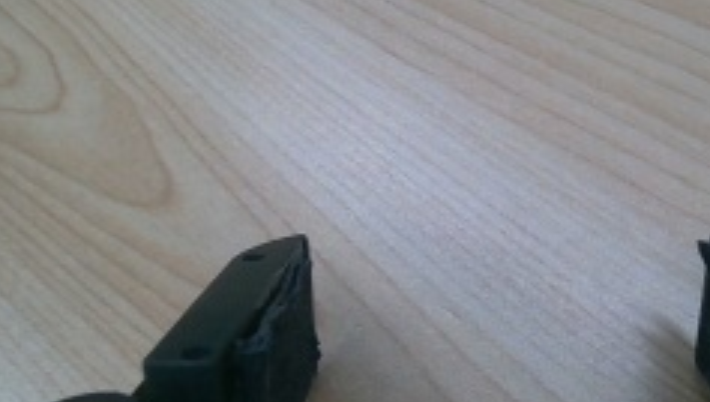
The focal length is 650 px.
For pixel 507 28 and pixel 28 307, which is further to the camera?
pixel 507 28

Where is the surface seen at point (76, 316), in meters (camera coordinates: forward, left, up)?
(0.121, 0.048, -0.020)

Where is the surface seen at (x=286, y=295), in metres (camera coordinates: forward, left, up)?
(0.080, 0.008, -0.011)

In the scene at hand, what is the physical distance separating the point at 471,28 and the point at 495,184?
43mm

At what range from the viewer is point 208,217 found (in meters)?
0.129

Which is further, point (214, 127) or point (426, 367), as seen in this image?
point (214, 127)

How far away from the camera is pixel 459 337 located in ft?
0.356

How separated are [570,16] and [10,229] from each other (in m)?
0.124

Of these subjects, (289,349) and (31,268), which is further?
(31,268)

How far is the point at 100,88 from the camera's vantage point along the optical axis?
151mm

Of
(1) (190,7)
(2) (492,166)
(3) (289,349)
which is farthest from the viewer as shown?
(1) (190,7)

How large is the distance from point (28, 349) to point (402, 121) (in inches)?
3.11

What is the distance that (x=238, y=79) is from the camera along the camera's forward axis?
0.483ft

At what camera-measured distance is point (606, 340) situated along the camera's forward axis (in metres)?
0.105

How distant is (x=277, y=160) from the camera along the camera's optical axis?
13.4 cm

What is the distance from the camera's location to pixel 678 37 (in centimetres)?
13.9

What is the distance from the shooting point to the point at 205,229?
0.417ft

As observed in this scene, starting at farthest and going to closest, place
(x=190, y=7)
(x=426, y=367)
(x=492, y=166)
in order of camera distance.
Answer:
(x=190, y=7) > (x=492, y=166) > (x=426, y=367)

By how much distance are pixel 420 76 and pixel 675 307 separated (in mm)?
71

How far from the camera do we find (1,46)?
0.162m

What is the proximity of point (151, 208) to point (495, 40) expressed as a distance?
0.080m

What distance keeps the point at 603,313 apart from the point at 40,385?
3.75 inches

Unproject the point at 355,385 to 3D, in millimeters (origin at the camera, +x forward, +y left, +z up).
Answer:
(107, 0, -30)
